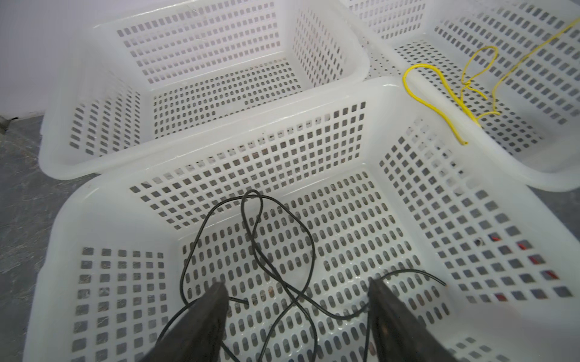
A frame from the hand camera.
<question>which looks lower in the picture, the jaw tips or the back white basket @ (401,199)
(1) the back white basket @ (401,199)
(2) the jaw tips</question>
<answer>(2)</answer>
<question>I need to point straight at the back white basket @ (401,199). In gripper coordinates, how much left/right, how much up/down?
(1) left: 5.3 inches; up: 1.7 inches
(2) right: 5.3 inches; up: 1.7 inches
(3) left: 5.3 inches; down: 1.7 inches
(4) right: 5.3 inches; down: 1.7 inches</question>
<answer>(4)</answer>
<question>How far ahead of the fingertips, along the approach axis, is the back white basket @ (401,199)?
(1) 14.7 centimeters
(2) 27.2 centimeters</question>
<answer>(1)</answer>
